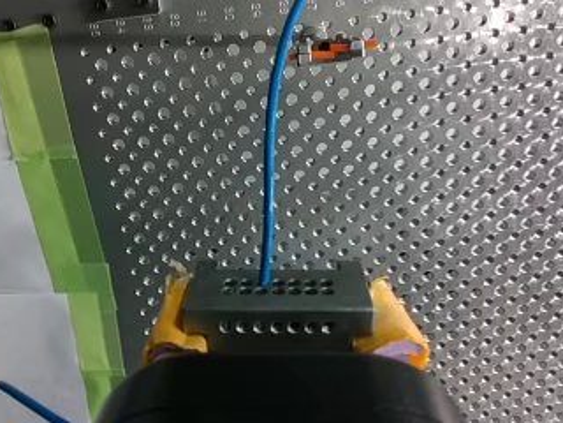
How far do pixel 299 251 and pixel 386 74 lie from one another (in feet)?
0.514

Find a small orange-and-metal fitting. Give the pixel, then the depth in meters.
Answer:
(331, 48), 0.245 meters

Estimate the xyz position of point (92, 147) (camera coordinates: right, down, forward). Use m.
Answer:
(-0.150, -0.051, 0.420)

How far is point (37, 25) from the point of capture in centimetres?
39.1

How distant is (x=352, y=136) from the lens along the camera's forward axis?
1.370ft

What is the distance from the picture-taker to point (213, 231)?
446mm

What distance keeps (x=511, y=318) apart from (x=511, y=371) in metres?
0.053

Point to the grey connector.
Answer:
(278,298)

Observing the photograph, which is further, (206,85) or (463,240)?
(463,240)

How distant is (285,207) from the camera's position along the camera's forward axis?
43.6cm

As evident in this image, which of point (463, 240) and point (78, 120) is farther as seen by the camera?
point (463, 240)

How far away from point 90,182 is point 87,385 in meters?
0.200

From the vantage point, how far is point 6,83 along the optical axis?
1.328ft

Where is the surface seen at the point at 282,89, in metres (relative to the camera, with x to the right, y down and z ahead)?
(0.001, -0.093, 0.406)

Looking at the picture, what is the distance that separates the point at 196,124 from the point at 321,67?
0.105m

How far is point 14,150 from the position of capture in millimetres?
421

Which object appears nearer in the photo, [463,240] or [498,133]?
[498,133]

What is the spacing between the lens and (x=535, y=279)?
0.460 metres

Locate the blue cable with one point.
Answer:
(271, 159)

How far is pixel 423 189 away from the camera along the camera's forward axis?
43.4 cm
